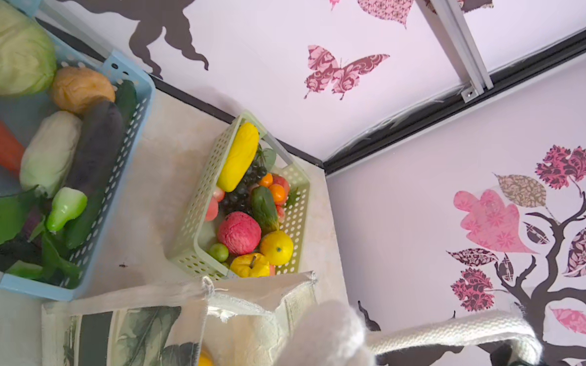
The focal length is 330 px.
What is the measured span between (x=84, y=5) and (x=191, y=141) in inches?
9.15

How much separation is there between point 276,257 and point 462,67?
0.558 metres

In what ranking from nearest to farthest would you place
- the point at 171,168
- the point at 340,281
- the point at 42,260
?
the point at 42,260, the point at 171,168, the point at 340,281

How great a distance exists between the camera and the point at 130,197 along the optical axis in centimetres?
46.1

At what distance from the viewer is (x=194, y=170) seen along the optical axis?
0.572 metres

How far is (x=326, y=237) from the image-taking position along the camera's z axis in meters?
0.839

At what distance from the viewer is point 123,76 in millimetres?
445

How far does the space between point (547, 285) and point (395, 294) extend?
30.0cm

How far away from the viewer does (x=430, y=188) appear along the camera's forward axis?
830 millimetres

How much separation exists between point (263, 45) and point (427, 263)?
582mm

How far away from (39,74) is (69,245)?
0.180 metres

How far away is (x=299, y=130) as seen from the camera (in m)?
0.866

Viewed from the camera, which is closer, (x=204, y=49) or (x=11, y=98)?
(x=11, y=98)

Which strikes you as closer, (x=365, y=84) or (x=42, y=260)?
(x=42, y=260)

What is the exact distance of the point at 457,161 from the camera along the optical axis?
0.807 m

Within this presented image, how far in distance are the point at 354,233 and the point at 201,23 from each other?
24.37 inches

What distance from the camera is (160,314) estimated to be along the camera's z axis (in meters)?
0.221

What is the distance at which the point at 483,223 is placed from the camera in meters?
0.741

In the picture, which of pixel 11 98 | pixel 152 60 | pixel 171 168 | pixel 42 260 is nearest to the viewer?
pixel 42 260

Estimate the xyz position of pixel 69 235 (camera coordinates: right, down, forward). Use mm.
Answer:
(-222, 49, 315)

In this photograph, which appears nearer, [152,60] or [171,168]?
[171,168]

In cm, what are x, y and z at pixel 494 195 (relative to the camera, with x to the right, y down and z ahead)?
(43.6, 2.9, 74.2)

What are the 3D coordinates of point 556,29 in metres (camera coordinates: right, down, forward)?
(0.508, -0.273, 0.691)
